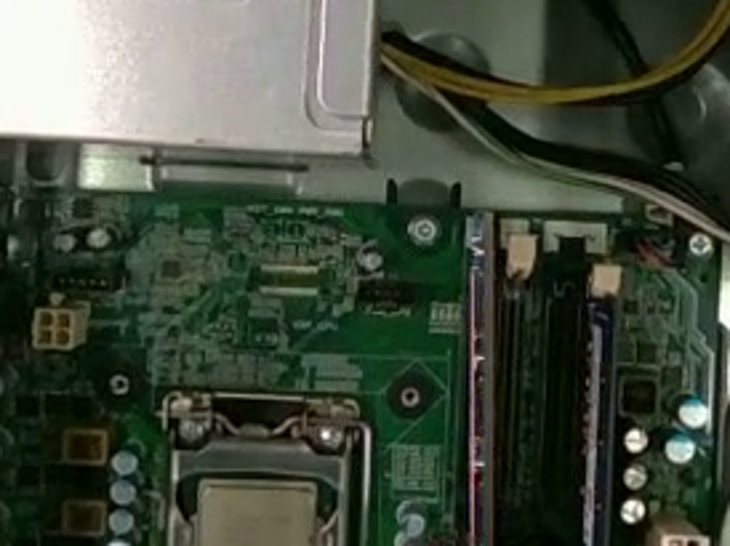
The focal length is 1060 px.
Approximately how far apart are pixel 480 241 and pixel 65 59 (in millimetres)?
155

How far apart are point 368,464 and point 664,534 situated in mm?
76

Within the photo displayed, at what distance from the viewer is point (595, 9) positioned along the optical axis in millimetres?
280

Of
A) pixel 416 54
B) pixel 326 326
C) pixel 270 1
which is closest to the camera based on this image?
pixel 270 1

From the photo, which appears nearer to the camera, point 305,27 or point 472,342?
point 305,27

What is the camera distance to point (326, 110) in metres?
0.133

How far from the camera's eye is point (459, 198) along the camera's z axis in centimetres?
28.1

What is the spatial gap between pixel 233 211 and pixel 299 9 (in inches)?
5.86

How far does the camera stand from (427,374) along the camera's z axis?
27.9 cm

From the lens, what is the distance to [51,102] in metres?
0.134

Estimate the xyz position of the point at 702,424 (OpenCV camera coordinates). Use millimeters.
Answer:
(87, 39, 272)

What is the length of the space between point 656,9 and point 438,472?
138mm

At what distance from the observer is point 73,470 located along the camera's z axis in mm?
282

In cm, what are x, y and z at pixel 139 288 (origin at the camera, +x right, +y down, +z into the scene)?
(-5.8, 0.4, 27.9)

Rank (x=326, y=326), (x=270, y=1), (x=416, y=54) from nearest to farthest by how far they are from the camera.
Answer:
1. (x=270, y=1)
2. (x=416, y=54)
3. (x=326, y=326)

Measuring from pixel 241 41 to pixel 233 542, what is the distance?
0.579 ft

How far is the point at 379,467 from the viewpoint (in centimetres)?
28.1

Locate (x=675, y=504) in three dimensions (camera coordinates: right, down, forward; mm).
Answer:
(80, 59, 275)

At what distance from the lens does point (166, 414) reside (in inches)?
10.87

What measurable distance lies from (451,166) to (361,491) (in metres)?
0.088

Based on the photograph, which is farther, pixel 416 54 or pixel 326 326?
pixel 326 326

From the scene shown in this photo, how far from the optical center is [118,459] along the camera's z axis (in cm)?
27.4
